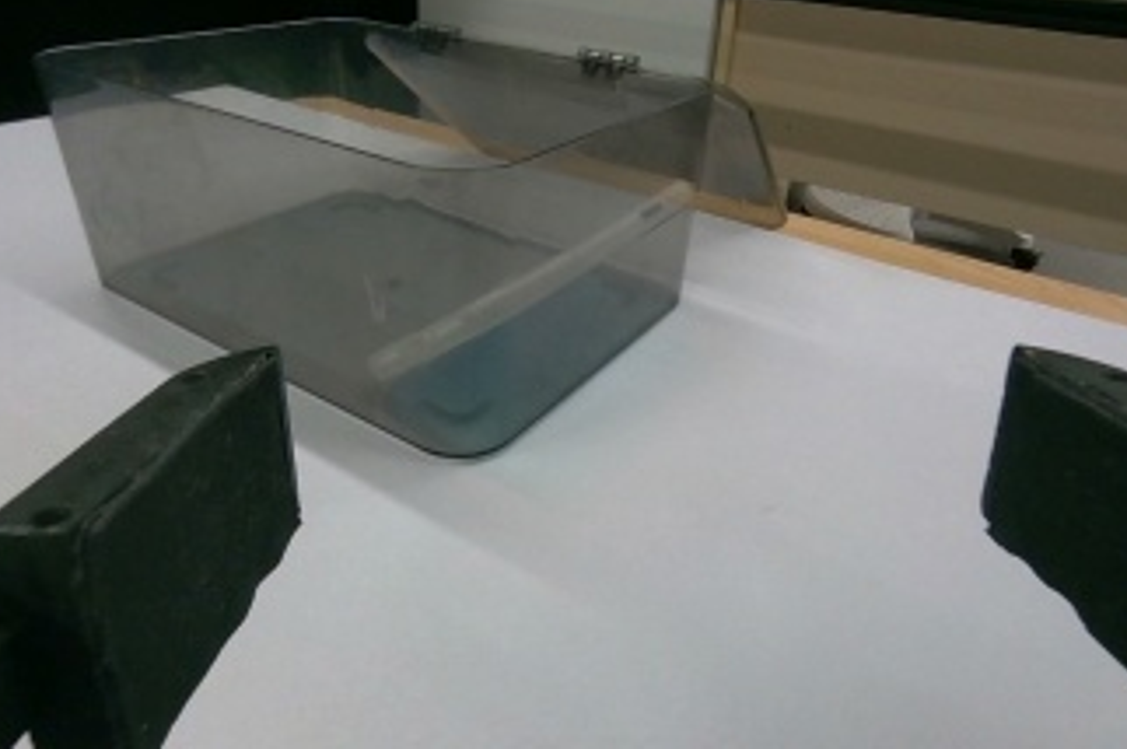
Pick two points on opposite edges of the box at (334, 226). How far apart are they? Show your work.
Actual size ≈ 25.2 cm
Edge pixels: (74, 190), (681, 275)
Size in the image = sqrt((681 - 74)^2 + (275 - 190)^2) = 613 px
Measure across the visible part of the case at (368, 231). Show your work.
Actual size ≈ 25.6 cm
Edge pixels: (70, 188), (680, 277)
Size in the image = sqrt((680 - 70)^2 + (277 - 188)^2) = 616 px
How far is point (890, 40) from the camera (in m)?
1.280
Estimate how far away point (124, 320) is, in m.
0.313
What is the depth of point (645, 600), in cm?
20.3
